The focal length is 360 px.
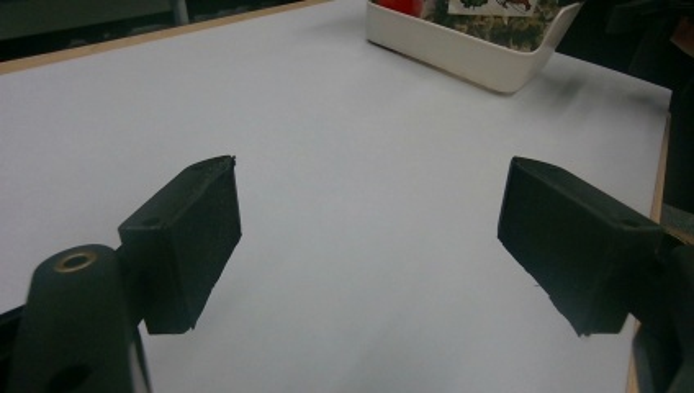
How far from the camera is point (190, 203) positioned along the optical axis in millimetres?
78

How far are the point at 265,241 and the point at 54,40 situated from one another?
2.046 m

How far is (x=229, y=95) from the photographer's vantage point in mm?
335

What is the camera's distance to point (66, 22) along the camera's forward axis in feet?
4.524

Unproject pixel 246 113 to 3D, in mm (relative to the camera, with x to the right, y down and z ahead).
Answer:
(-89, -74, 314)

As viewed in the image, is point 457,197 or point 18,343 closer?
point 18,343

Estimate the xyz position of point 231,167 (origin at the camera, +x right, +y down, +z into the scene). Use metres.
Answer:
(-0.032, -0.008, 0.097)

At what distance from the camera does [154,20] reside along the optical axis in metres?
1.955

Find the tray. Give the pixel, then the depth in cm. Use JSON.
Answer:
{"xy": [483, 56], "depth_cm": 38.5}

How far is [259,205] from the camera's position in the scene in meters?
0.234

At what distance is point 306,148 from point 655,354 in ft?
0.824

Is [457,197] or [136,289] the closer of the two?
[136,289]

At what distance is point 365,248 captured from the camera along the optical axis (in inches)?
8.62

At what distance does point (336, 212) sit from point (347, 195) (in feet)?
0.063

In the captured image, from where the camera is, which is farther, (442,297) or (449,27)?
(449,27)

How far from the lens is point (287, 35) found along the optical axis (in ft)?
1.543

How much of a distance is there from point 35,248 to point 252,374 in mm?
142

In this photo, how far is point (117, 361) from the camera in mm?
48
